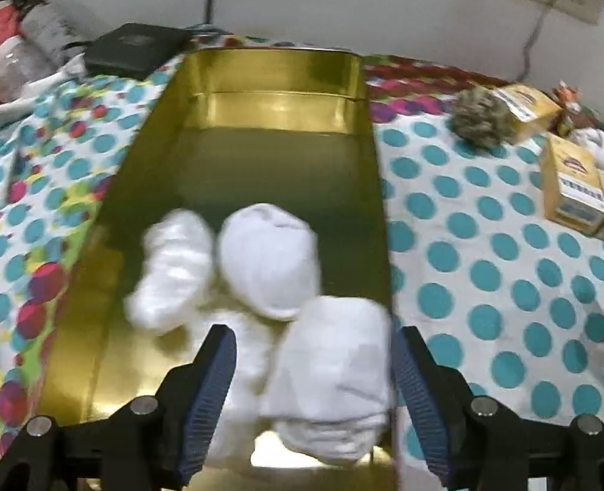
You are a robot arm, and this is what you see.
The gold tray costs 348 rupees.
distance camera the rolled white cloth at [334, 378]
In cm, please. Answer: 13.2
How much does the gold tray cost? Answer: The gold tray costs 348 rupees.
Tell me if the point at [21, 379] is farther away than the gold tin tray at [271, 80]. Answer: No
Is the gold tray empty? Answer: No, it has white bundles in it.
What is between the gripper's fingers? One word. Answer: Cloth
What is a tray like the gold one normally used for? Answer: Holding or carrying items
